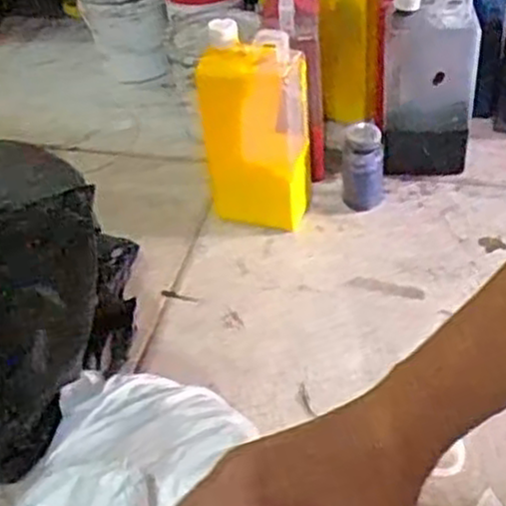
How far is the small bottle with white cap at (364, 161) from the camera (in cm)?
82.6
